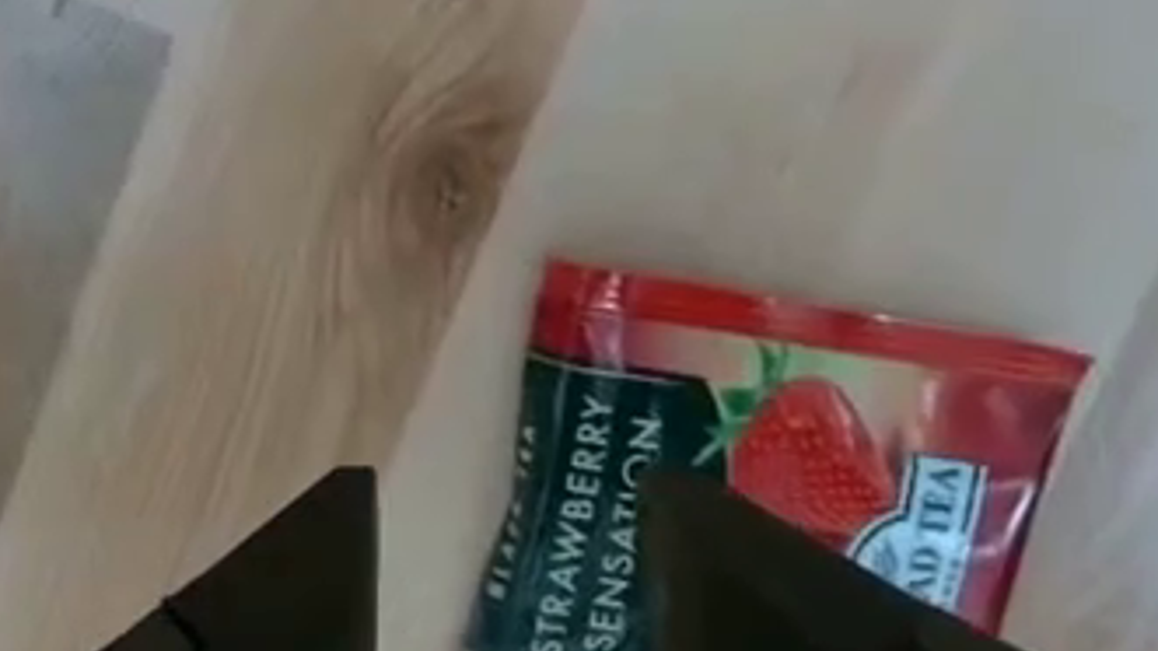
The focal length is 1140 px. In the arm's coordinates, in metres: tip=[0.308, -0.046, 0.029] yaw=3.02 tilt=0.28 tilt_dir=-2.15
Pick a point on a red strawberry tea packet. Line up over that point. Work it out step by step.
Red strawberry tea packet: at (876, 421)
Going straight down, the gripper lands at: (454, 441)
Gap right in the image ~ 0.056 m
Gap up in the image ~ 0.002 m
Image right, in the arm's axes = (cos(yaw), sin(yaw)) = (cos(3.02), sin(3.02)) = (-0.993, 0.121)
Image up, in the arm's axes = (-sin(yaw), cos(yaw)) = (-0.121, -0.993)
Move = gap right * image right + gap up * image up = 0.056 * (-0.993, 0.121) + 0.002 * (-0.121, -0.993) = (-0.056, 0.005) m
Goal = tip + move = (0.308, -0.046) + (-0.056, 0.005) = (0.252, -0.041) m
Distance to move = sqrt((-0.056)**2 + 0.005**2) = 0.056 m
Lined up before moving (within 0.02 m)? 0.056 >= 0.02, so no
